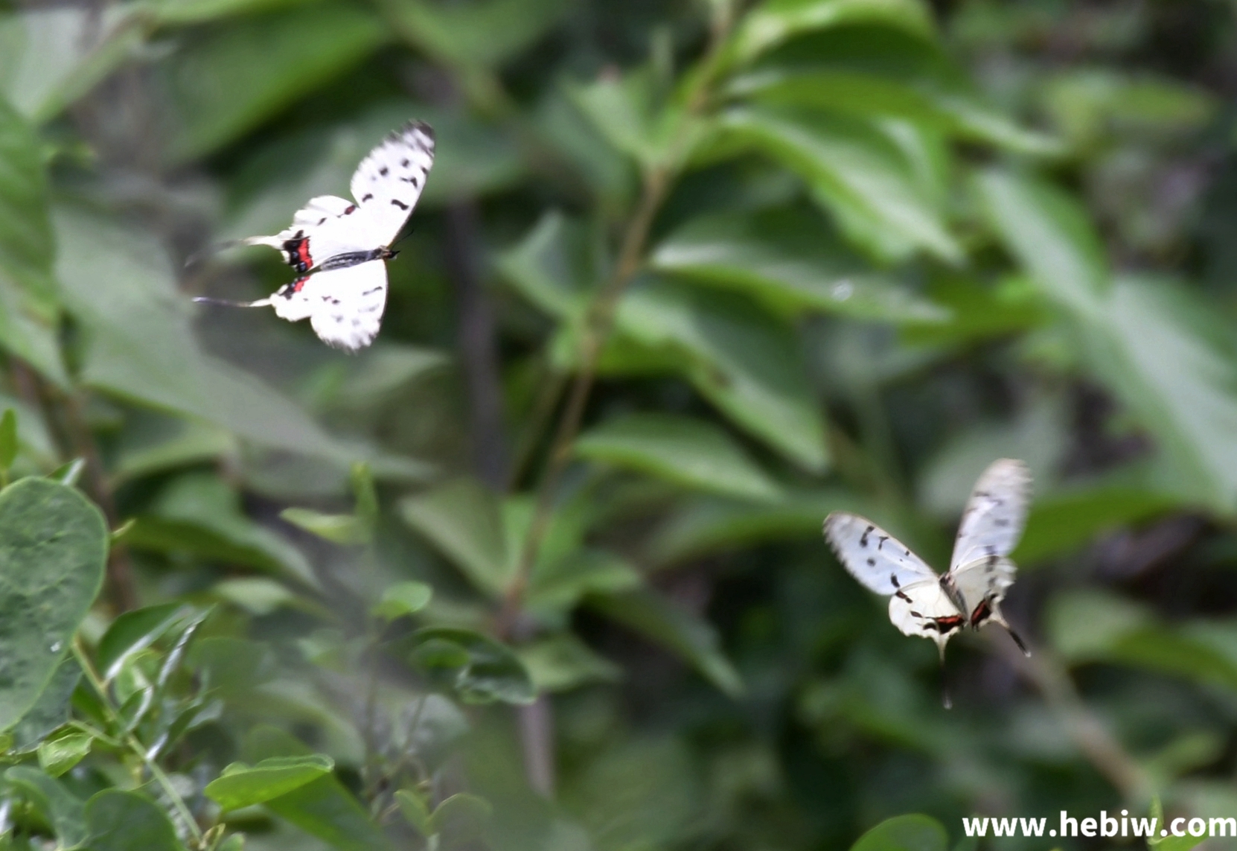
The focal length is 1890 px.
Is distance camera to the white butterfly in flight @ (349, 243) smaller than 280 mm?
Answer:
no
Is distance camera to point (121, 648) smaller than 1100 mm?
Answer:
yes
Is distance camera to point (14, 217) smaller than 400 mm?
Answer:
no
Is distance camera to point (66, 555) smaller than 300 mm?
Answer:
no
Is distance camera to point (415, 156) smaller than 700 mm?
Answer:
yes
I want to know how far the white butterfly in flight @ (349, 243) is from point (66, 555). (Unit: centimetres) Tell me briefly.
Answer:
Taking depth into account, the white butterfly in flight @ (349, 243) and point (66, 555) are 11.7 cm apart.
